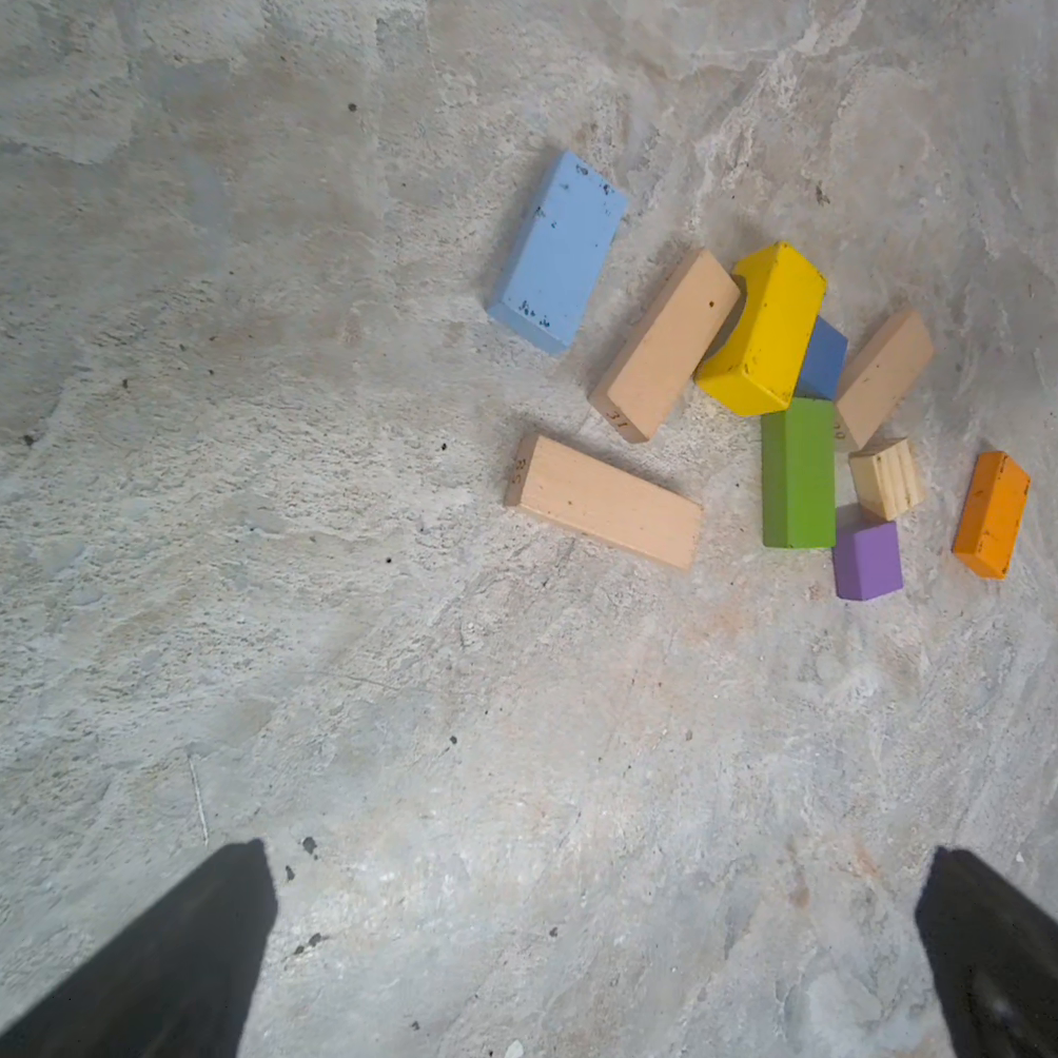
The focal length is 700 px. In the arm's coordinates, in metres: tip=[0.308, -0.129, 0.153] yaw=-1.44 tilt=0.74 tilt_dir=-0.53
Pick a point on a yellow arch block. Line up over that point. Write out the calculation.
Yellow arch block: pixel (750, 372)
Spot straight below the gripper: (357, 692)
Offset right in the image ≈ 0.136 m
Offset up in the image ≈ 0.104 m
Image right, in the arm's axes = (cos(yaw), sin(yaw)) = (cos(-1.44), sin(-1.44)) = (0.130, -0.991)
Image up, in the arm's axes = (-sin(yaw), cos(yaw)) = (0.991, 0.130)
Move = offset right · image right + offset up · image up = 0.136 · (0.130, -0.991) + 0.104 · (0.991, 0.130) = (0.121, -0.121) m
Target = tip + move = (0.308, -0.129) + (0.121, -0.121) = (0.429, -0.250) m
Length of the move = √(0.121² + (-0.121)²) = 0.171 m
Lined up before moving (within 0.02 m)? 0.171 ≥ 0.02, so no
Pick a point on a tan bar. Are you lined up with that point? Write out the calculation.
Tan bar: pixel (574, 491)
Spot straight below the gripper: (357, 692)
Offset right in the image ≈ 0.068 m
Offset up in the image ≈ 0.060 m
Image right, in the arm's axes = (cos(yaw), sin(yaw)) = (cos(-1.44), sin(-1.44)) = (0.130, -0.991)
Image up, in the arm's axes = (-sin(yaw), cos(yaw)) = (0.991, 0.130)
Move = offset right · image right + offset up · image up = 0.068 · (0.130, -0.991) + 0.060 · (0.991, 0.130) = (0.068, -0.060) m
Target = tip + move = (0.308, -0.129) + (0.068, -0.060) = (0.376, -0.189) m
Length of the move = √(0.068² + (-0.060)²) = 0.091 m
Lined up (within 0.02 m)? 0.091 ≥ 0.02, so no
